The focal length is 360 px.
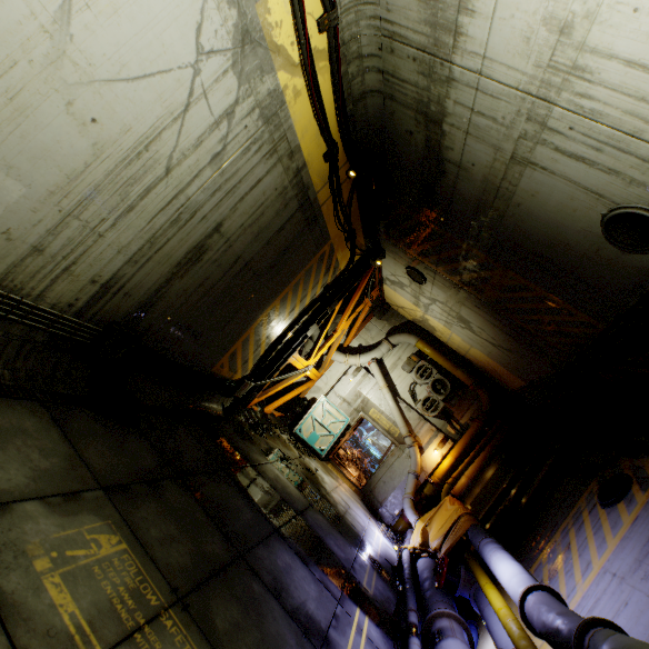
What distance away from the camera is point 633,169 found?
446 centimetres

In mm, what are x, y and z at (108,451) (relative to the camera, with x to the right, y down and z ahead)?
(-2864, 1690, 4762)

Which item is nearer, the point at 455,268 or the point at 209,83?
the point at 209,83

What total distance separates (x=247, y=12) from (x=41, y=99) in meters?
2.52

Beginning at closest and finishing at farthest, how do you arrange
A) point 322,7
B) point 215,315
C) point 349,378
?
point 322,7 < point 215,315 < point 349,378

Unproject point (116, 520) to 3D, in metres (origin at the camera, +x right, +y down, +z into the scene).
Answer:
(-2.23, 2.11, 3.85)

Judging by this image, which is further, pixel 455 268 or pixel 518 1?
pixel 455 268

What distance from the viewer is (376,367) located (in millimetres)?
15353

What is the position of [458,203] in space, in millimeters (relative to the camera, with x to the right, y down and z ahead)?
(2808, -2520, 7396)

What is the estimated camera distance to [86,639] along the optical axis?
267 cm

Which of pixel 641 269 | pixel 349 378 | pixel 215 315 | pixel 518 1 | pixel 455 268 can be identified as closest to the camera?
pixel 518 1

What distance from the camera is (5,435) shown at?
3731 millimetres

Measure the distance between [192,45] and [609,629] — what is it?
7653mm

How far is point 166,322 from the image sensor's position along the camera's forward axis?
644 centimetres

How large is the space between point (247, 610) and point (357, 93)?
8.04 metres

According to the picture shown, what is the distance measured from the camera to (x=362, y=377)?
15556mm

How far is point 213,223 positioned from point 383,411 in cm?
1146

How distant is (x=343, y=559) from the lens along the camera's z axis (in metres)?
7.57

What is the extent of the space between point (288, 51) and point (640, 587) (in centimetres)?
916

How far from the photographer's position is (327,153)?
6848mm

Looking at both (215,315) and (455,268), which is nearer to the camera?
(215,315)

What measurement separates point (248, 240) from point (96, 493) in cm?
457

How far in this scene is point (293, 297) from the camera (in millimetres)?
9512
